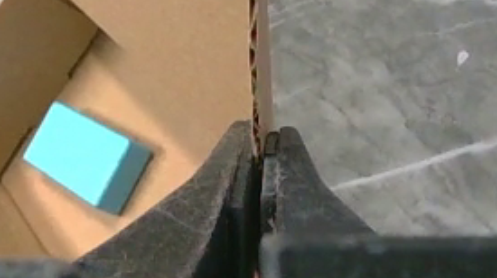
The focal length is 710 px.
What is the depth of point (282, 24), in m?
0.30
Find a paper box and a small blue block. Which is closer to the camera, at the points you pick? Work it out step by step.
Paper box: at (149, 11), depth ≈ 21.2 cm
Small blue block: at (96, 163), depth ≈ 28.3 cm
Comparison: 21.2 < 28.3
Closer: paper box
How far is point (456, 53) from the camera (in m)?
0.26
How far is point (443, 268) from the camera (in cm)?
3.5
